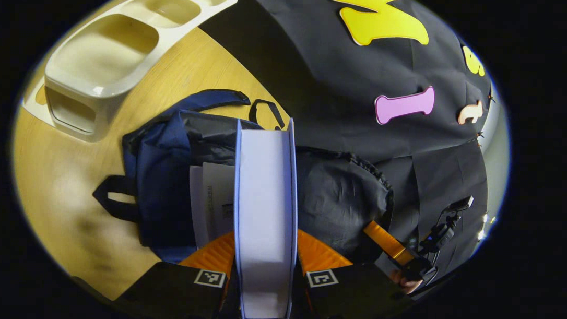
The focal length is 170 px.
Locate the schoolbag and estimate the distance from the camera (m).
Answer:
[160,179], 0.172 m

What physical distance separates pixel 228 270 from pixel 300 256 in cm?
4.8

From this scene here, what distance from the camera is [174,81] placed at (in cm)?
22.1

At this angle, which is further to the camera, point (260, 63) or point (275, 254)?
point (260, 63)

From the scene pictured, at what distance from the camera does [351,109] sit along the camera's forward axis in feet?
1.730

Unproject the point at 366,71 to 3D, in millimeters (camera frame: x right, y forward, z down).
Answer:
(272, 412, -316)

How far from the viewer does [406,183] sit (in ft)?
2.511

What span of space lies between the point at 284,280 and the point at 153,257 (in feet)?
0.659

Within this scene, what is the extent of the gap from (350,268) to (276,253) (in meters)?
0.050

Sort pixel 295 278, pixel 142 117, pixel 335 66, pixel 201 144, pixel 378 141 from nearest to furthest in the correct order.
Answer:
pixel 295 278, pixel 142 117, pixel 201 144, pixel 335 66, pixel 378 141

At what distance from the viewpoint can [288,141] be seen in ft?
0.389

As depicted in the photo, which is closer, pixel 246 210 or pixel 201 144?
pixel 246 210

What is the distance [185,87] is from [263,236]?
30.8 cm

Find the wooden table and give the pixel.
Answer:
(66, 190)

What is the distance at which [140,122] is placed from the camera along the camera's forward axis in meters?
0.166

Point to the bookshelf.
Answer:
(107, 59)

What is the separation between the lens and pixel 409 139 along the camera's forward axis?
0.564m

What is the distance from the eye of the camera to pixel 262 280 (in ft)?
0.282

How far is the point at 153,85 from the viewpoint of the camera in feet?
0.599

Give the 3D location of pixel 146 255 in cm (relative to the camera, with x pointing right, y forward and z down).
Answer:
(-18.6, 13.0, 15.4)
